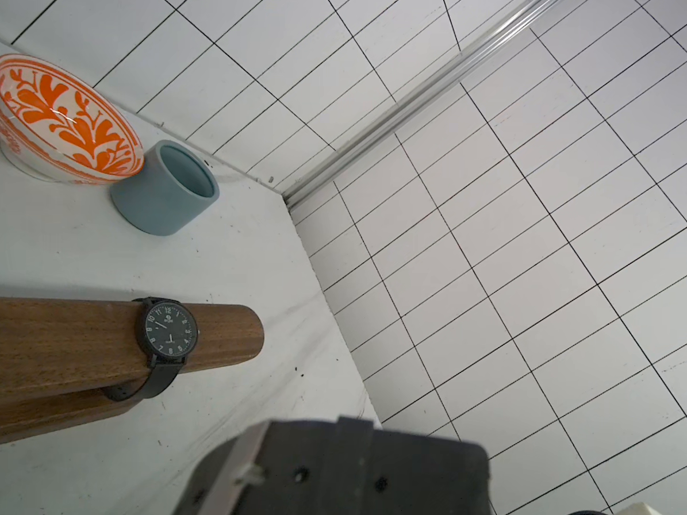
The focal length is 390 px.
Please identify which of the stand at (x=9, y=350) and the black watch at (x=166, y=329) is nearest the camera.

The stand.

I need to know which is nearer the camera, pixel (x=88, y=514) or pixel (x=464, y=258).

Pixel (x=88, y=514).

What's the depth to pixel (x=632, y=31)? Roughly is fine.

Approx. 62cm.

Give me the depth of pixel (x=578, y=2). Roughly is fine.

Approx. 68cm.

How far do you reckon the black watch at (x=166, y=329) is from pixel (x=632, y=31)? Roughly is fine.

Approx. 84cm.

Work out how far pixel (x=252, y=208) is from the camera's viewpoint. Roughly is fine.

Approx. 73cm.

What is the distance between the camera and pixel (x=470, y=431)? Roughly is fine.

Approx. 64cm.

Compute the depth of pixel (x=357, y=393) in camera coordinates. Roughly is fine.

Approx. 66cm.

